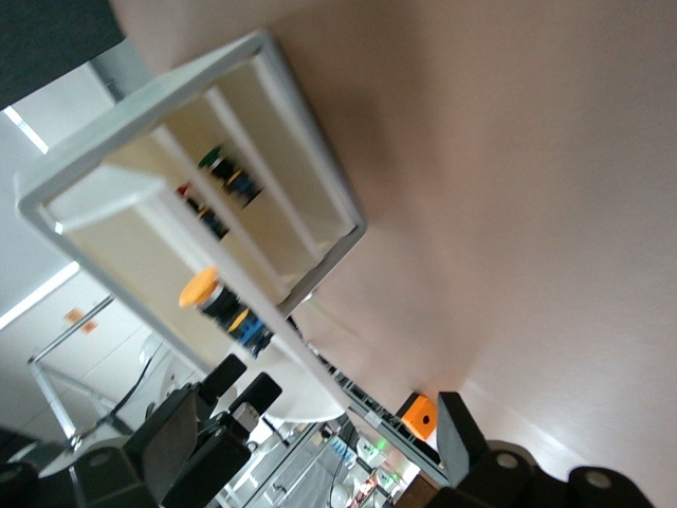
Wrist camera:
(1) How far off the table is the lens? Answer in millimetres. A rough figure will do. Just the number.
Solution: 256
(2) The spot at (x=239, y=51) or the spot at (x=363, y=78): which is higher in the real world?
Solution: spot at (x=239, y=51)
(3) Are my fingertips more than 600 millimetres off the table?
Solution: no
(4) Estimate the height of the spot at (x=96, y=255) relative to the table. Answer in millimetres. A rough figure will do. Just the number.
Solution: 275
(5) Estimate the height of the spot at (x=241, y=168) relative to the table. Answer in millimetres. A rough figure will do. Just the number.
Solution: 89
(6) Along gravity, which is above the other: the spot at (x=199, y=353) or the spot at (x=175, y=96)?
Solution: spot at (x=199, y=353)
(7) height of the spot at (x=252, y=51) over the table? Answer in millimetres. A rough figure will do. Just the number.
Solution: 31
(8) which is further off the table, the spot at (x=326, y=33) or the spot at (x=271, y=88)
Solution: spot at (x=271, y=88)
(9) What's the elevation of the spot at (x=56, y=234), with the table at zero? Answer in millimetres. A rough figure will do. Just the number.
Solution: 284
